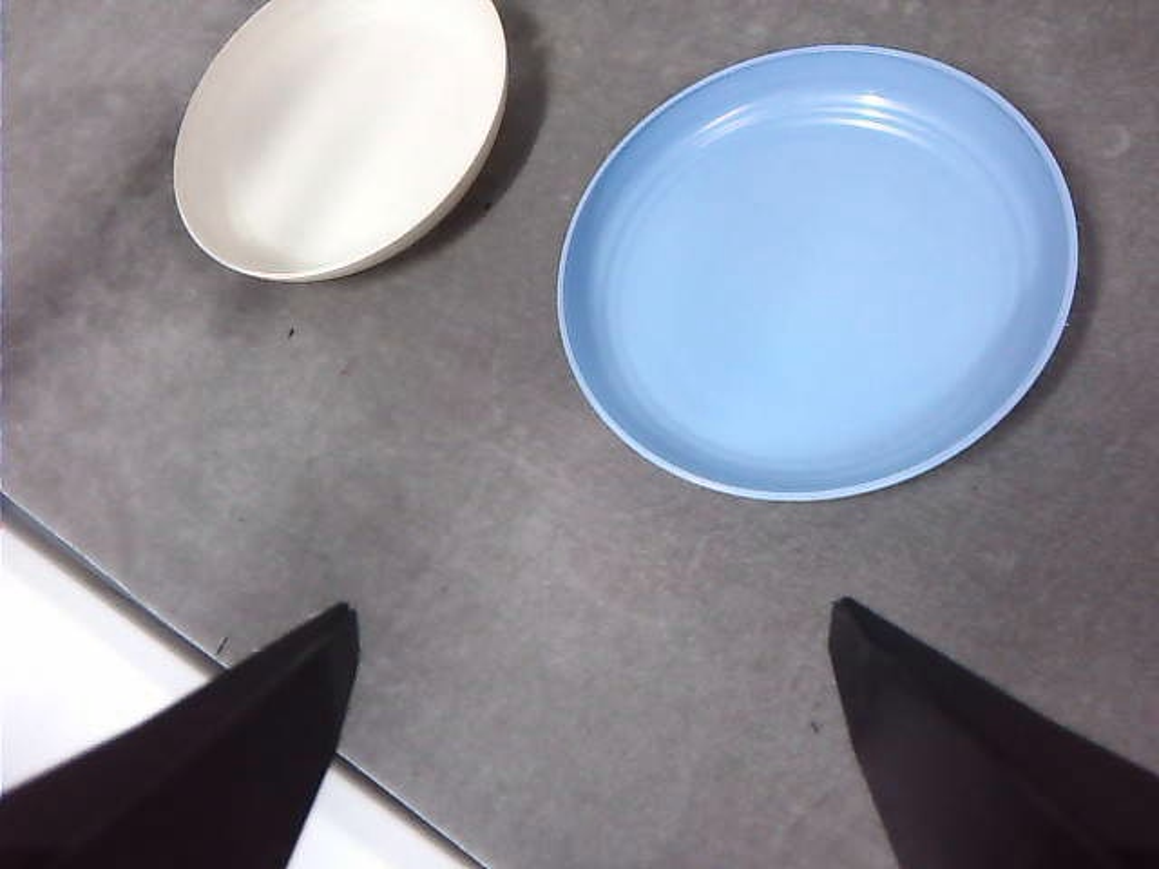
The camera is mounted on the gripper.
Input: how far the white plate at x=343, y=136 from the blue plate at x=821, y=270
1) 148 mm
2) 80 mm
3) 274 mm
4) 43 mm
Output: 3
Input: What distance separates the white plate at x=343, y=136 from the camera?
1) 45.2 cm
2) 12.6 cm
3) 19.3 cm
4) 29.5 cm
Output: 1
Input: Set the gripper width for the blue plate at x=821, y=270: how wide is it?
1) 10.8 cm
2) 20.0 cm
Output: 2
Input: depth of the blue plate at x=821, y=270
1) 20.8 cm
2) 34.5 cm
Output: 2
